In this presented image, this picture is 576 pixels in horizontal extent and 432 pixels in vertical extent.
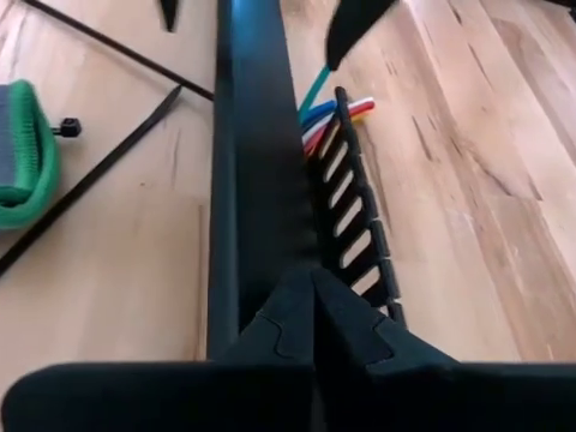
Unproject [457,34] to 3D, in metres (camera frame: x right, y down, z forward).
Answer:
(0.144, -0.154, 0.333)

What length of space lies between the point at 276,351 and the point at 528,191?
232mm

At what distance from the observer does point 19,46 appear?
191mm

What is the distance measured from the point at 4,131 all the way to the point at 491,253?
0.22 m

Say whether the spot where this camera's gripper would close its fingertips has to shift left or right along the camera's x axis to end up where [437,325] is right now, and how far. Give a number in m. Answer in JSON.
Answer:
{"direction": "right", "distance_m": 0.057}

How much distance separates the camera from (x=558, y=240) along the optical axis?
8.62 inches

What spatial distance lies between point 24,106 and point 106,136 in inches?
1.38

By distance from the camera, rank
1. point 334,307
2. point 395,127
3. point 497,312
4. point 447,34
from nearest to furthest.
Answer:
point 334,307 < point 497,312 < point 395,127 < point 447,34

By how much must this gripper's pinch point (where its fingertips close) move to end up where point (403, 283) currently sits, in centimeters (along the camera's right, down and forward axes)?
(4.5, 1.0, 6.5)

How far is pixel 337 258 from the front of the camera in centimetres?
14.6

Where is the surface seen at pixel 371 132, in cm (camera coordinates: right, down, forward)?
(4.8, -4.8, 22.8)

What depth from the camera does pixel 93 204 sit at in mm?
155

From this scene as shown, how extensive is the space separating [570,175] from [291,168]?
21.6 centimetres

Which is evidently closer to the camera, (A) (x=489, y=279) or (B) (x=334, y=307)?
(B) (x=334, y=307)

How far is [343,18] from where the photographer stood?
15.7 centimetres

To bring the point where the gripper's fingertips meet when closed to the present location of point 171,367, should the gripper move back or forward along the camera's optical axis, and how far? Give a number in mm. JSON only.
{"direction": "back", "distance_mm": 75}

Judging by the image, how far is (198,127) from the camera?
0.633ft

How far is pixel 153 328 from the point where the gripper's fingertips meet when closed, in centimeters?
6.4

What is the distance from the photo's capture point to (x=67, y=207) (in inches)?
5.95

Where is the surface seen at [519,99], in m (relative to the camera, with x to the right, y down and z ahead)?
(0.175, -0.089, 0.298)

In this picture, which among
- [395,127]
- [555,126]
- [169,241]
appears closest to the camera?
[169,241]

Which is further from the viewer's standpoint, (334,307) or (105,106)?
(105,106)

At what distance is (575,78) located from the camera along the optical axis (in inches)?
13.60

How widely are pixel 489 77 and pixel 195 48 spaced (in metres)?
0.22

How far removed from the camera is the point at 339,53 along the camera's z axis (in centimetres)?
16.5

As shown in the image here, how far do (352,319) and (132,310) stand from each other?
0.305 feet
